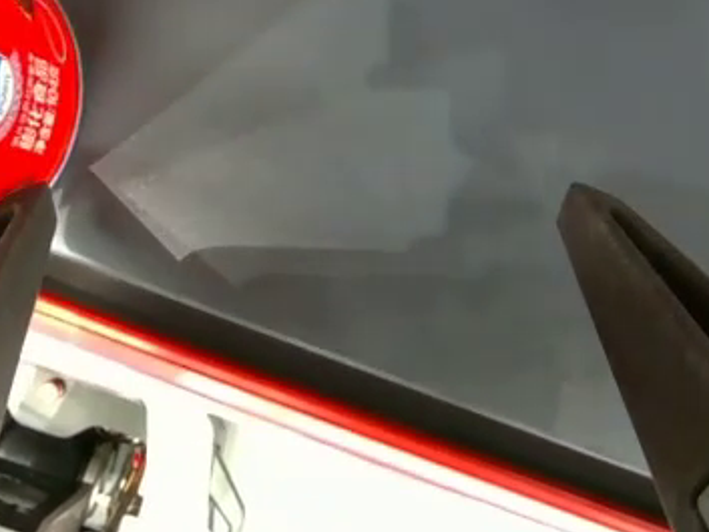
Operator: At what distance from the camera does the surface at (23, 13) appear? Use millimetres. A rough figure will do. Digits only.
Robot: 102
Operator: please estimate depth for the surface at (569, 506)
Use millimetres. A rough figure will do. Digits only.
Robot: 146
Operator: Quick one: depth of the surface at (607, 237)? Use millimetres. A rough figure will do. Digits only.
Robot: 112
